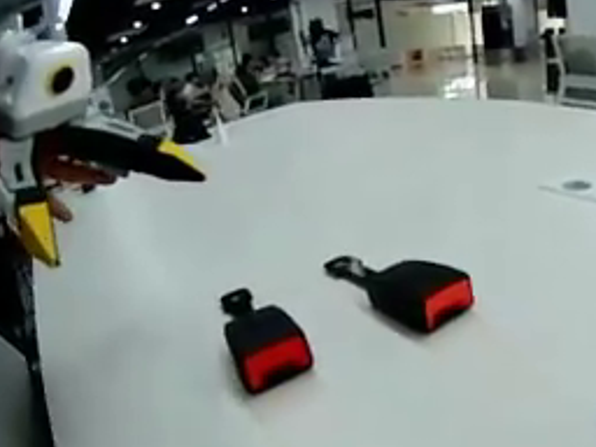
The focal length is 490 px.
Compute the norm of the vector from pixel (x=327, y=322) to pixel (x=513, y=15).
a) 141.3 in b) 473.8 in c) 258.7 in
c
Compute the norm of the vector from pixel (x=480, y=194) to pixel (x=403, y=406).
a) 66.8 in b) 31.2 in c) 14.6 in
c
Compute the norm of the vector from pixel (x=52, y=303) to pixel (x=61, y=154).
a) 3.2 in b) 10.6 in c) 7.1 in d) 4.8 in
b
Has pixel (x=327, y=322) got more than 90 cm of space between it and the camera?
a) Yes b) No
b
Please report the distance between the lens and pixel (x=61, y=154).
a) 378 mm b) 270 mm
a
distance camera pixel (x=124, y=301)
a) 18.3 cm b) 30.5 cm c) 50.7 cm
c
